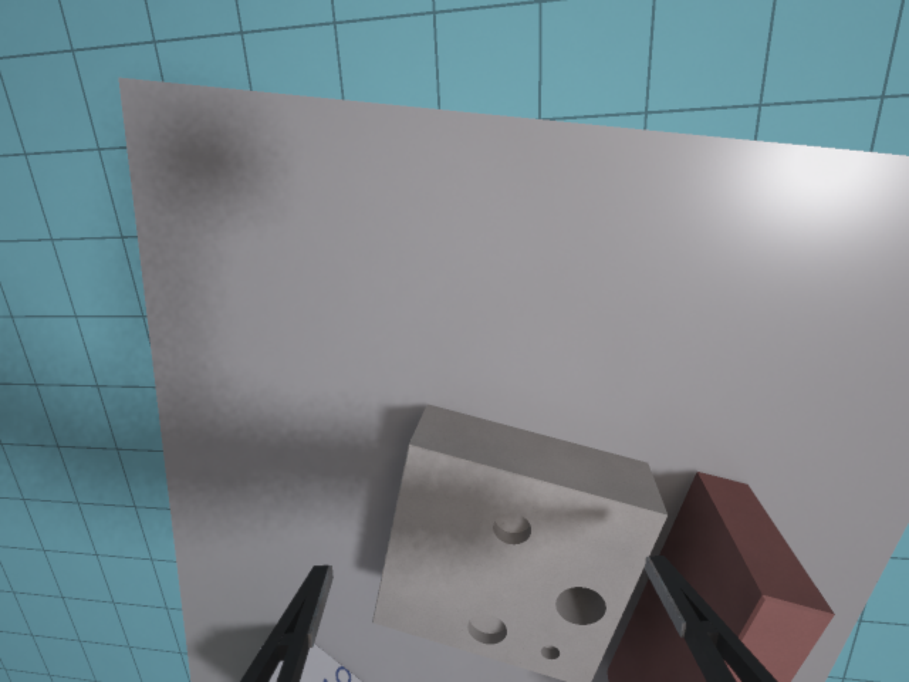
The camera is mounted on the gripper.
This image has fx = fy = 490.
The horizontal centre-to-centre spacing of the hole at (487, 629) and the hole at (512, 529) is 5.0 cm.
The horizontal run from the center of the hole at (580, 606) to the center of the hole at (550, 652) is 2.7 cm.
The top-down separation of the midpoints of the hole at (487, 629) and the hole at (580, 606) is 3.9 cm.
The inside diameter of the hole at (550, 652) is 0.8 cm.
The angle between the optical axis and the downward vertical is 21 deg.
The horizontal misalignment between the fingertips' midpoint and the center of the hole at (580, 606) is 5.5 cm.
